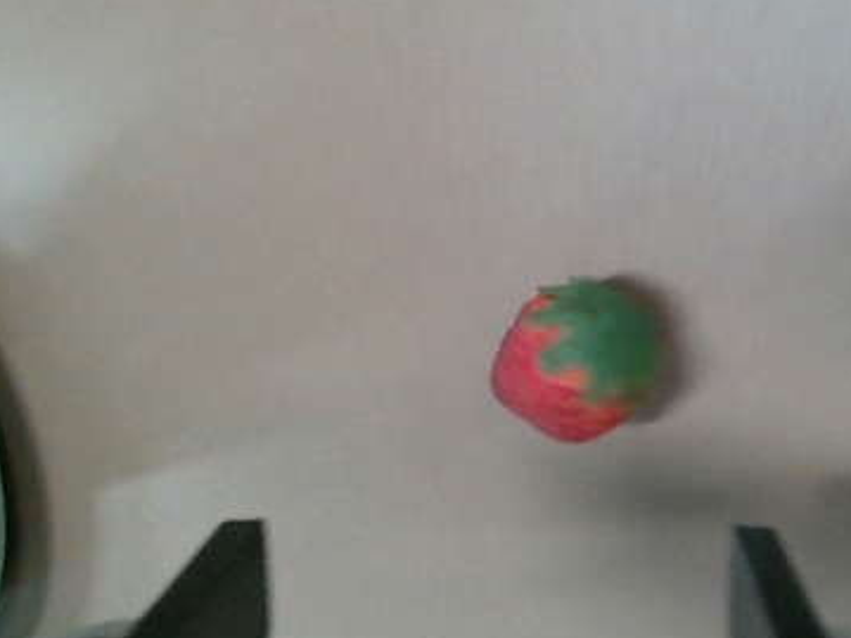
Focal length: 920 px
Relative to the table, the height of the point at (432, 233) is 0 mm.
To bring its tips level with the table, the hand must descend 51 mm.
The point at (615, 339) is 15 mm above the table.
